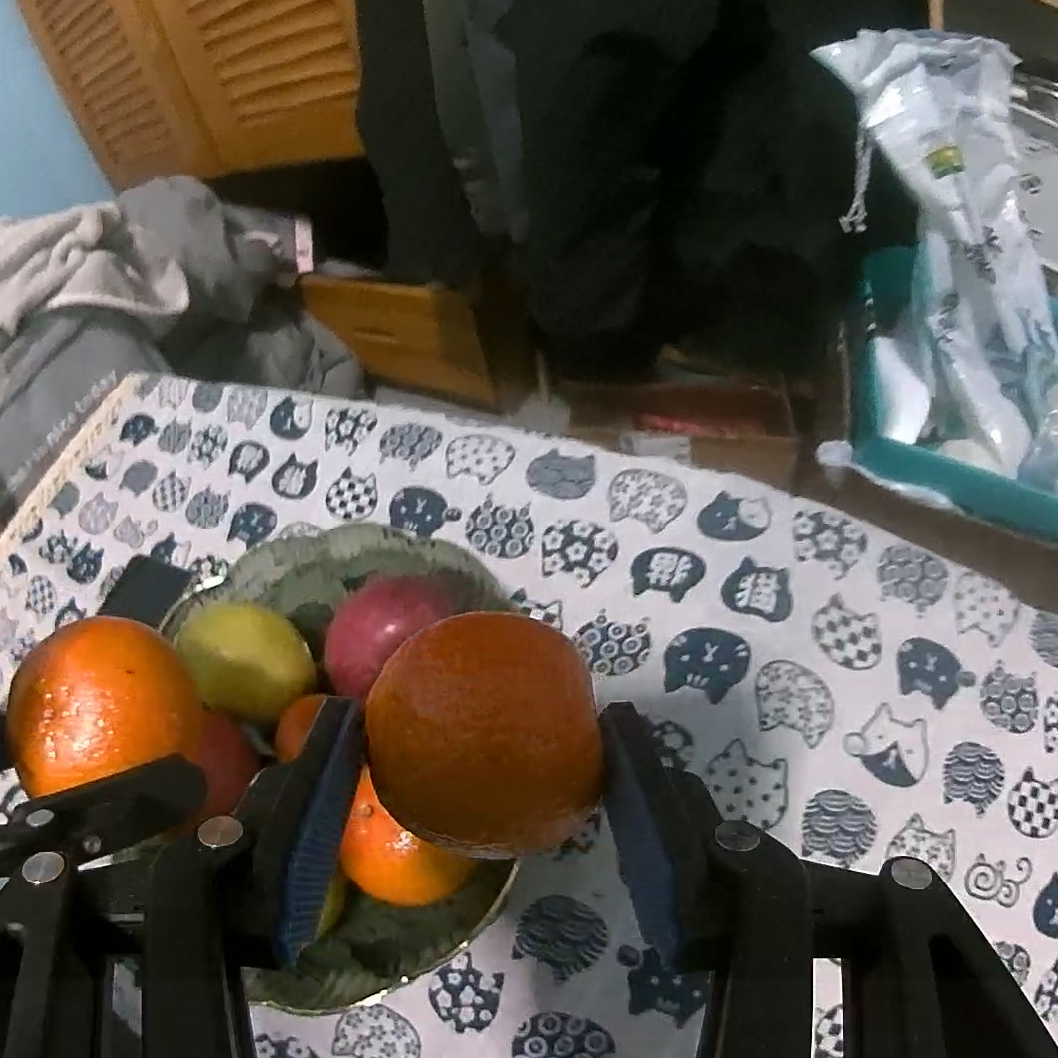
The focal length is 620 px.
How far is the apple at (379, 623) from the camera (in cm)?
29.4
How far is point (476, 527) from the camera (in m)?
0.353
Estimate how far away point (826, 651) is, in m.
0.255
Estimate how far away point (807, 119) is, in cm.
32.1
